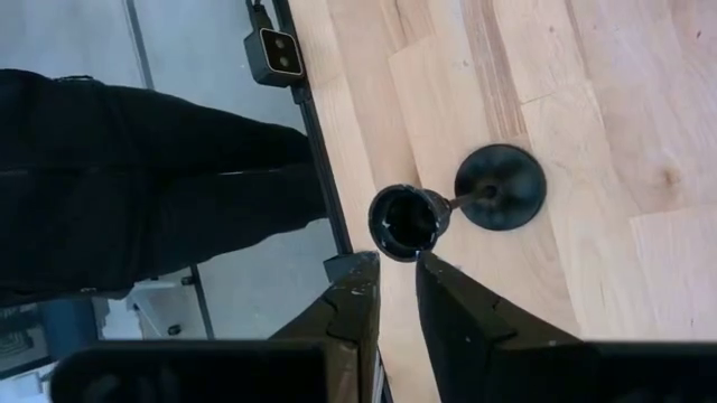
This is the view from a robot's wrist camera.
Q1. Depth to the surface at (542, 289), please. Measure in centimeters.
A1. 28.4

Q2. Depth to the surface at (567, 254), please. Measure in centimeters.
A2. 27.1

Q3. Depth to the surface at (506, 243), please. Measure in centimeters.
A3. 29.3

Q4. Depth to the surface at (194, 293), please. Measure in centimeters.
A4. 160.5

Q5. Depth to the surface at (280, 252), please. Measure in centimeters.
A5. 134.9

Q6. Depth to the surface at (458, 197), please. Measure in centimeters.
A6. 28.1

